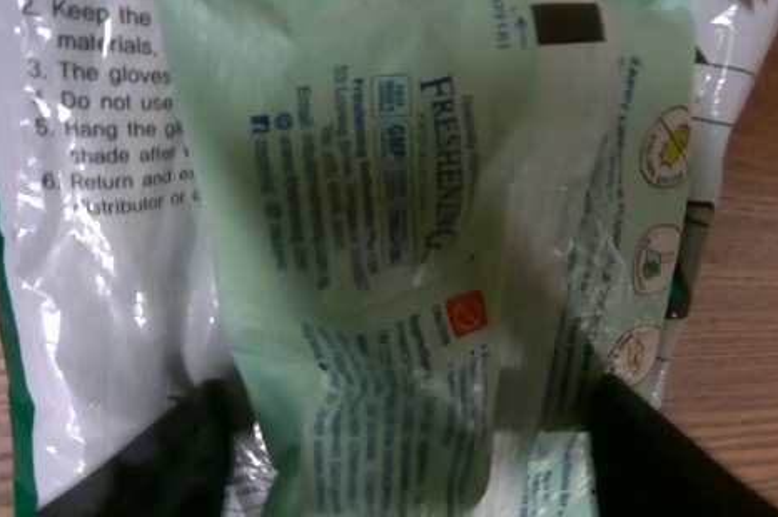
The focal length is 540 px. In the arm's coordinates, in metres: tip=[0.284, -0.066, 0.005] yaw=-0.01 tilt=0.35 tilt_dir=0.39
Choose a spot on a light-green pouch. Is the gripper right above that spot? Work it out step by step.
Light-green pouch: at (423, 99)
Where the gripper would land: (416, 408)
Error right in the image ≈ -0.004 m
Error up in the image ≈ 0.056 m
Image right, in the arm's axes = (cos(yaw), sin(yaw)) = (cos(-0.01), sin(-0.01)) = (1.000, -0.010)
Image up, in the arm's axes = (-sin(yaw), cos(yaw)) = (0.010, 1.000)
Move = error right * image right + error up * image up = -0.004 * (1.000, -0.010) + 0.056 * (0.010, 1.000) = (-0.003, 0.056) m
Target = tip + move = (0.284, -0.066) + (-0.003, 0.056) = (0.281, -0.010) m
Distance to move = sqrt((-0.003)^2 + 0.056^2) = 0.056 m
Lined up (within 0.02 m)? 0.056 >= 0.02, so no
